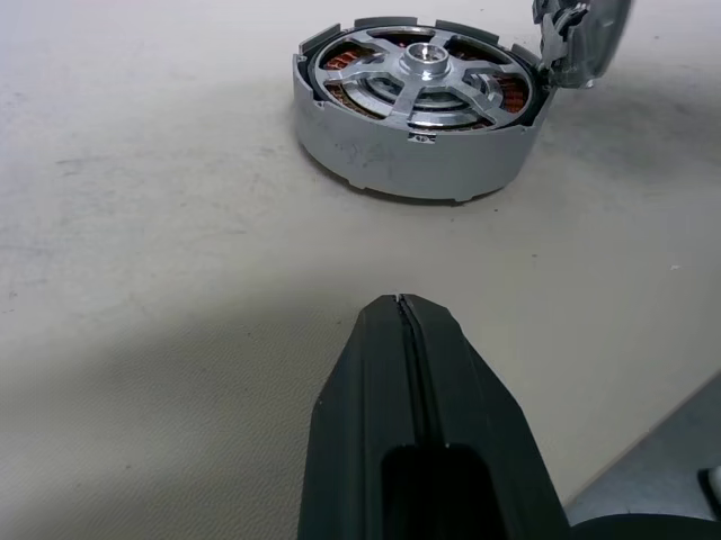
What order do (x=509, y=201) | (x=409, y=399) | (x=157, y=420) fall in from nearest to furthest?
1. (x=409, y=399)
2. (x=157, y=420)
3. (x=509, y=201)

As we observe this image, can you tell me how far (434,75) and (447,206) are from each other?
4.9 cm

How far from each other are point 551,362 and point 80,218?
0.462ft

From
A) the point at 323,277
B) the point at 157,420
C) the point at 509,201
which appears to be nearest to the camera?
the point at 157,420

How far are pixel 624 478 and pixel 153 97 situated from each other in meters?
0.205

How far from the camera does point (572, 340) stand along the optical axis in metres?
0.118

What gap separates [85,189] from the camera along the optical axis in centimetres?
14.3

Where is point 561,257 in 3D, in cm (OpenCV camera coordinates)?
(6.3, -0.4, 13.9)

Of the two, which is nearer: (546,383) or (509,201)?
(546,383)

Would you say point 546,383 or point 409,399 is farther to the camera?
point 546,383

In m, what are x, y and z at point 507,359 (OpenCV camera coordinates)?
(0.037, 0.022, 0.112)

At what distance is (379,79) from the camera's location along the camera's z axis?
0.530 feet

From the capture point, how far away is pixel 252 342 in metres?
0.110

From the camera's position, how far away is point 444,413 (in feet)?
0.200

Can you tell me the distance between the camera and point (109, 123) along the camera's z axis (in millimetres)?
169

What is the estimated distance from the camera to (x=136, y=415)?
0.315 ft

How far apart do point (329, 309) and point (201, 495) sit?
0.170 ft

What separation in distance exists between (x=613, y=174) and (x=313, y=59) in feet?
0.408

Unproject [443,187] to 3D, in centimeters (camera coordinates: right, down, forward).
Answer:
(2.7, -2.8, 14.7)

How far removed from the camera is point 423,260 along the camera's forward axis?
0.134 metres

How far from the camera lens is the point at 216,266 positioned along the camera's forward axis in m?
0.126

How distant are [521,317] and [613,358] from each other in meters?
0.025
